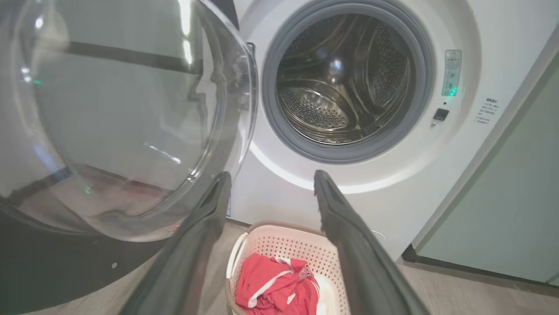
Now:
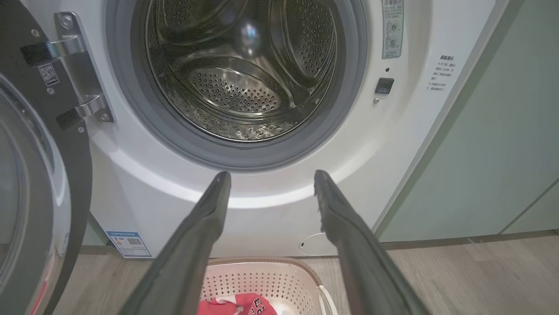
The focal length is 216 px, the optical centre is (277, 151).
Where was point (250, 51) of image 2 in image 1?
[333, 80]
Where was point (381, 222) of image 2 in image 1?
[426, 235]
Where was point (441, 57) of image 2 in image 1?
[486, 99]
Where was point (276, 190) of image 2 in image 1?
[341, 183]
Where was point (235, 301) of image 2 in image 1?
[289, 263]
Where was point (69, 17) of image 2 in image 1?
[251, 45]
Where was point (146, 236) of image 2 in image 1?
[234, 199]
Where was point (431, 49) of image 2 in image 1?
[479, 92]
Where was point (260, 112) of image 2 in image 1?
[329, 128]
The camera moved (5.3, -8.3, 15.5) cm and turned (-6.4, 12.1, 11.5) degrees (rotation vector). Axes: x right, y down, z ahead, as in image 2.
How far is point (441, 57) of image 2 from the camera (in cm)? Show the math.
Match in image 1: (486, 99)
Lens distortion: too large to triangulate
Depth ≈ 27.1 cm
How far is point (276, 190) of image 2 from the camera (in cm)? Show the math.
Match in image 1: (341, 183)
Lens distortion: small
With the camera's turn undone = (341, 183) rotated by (6.4, -12.1, -11.5) degrees = (296, 150)
Parallax in y = 150 - 190 = -40 px
Pixels from centre = 150 - 151 = -1 px
Depth = (focal length × move down - pixels from centre × move ahead) / parallax = (216 × (-8.3) - (-1) × 15.5) / (-40) = (-1792.8 - (-15.5)) / (-40) = -1777.3 / (-40) = 44.4 cm
